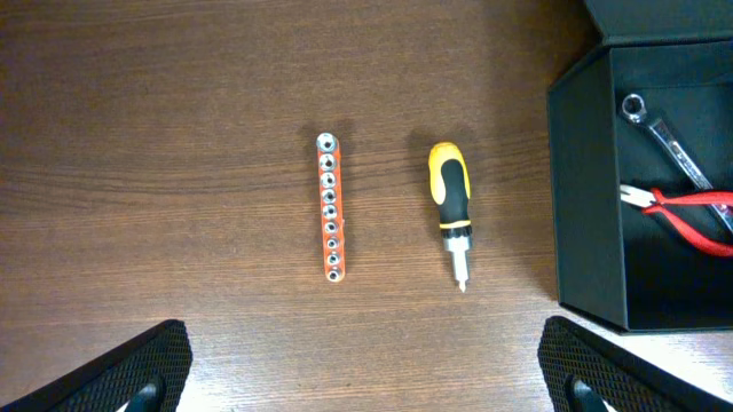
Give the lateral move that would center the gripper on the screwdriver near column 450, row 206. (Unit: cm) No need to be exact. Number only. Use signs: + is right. 6
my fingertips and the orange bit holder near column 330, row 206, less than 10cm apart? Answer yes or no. no
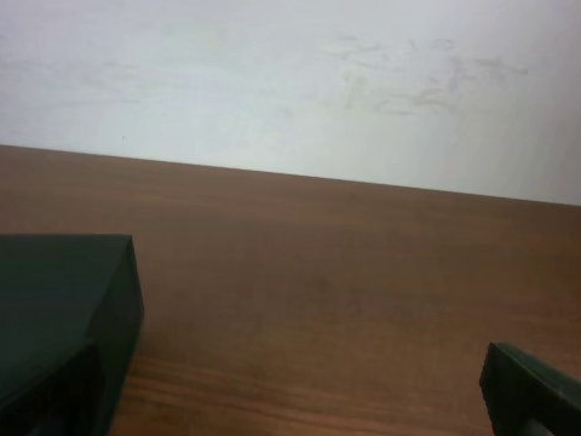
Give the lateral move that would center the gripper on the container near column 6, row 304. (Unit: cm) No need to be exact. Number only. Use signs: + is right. -16
